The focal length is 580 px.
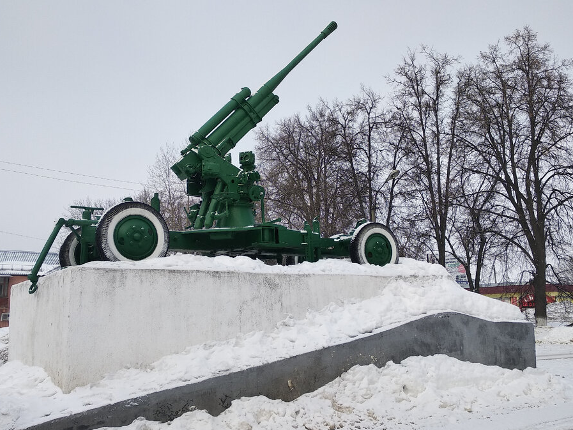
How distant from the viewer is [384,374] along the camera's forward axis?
23.4ft

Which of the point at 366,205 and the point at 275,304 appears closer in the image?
the point at 275,304

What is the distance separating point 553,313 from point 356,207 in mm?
12375

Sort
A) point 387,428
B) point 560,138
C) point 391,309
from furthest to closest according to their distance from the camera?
1. point 560,138
2. point 391,309
3. point 387,428

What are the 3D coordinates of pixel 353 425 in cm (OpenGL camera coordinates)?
(70, -219, -611)

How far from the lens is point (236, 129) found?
943 centimetres

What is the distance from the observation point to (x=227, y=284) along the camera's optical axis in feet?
22.1

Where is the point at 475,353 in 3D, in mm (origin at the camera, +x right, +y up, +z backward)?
(2678, -1952, -8305)

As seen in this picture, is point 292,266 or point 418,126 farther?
point 418,126

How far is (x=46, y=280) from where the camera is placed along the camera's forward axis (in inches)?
258

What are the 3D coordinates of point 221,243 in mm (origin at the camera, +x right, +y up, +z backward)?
(-937, -402, -8263)

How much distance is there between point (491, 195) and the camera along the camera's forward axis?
21340 mm

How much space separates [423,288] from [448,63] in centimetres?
1632

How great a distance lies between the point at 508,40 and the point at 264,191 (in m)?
17.8

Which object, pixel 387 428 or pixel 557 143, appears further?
pixel 557 143

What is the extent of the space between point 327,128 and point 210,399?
20.3 meters

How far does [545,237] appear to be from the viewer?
69.8 feet

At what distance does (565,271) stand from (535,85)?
6938 millimetres

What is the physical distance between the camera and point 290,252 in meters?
8.82

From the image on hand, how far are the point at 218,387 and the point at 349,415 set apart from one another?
1442mm

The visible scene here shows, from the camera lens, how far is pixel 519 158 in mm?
22122

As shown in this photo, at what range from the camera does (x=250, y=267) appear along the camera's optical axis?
7130mm

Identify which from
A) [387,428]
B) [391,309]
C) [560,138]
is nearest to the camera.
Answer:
[387,428]
